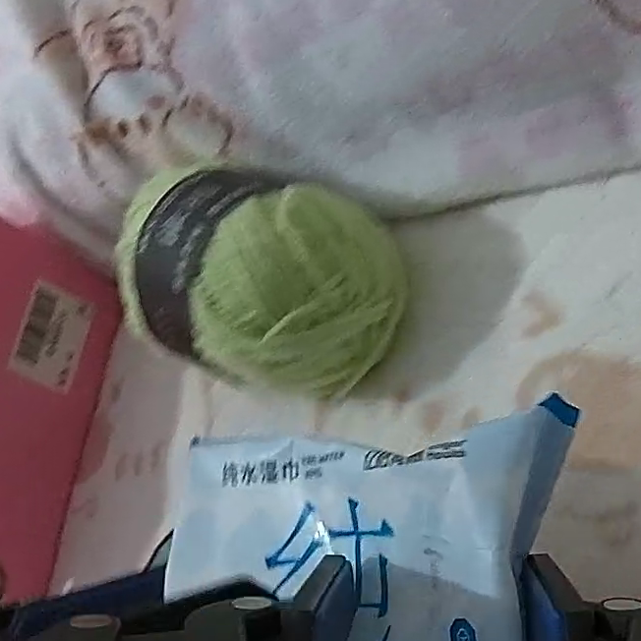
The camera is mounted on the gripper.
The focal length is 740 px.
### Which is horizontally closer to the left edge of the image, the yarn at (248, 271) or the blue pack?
the yarn

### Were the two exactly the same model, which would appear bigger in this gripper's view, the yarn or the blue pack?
the blue pack

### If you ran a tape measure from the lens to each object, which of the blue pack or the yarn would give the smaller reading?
the blue pack

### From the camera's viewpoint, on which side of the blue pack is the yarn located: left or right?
left

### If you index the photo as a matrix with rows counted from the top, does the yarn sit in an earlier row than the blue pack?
yes

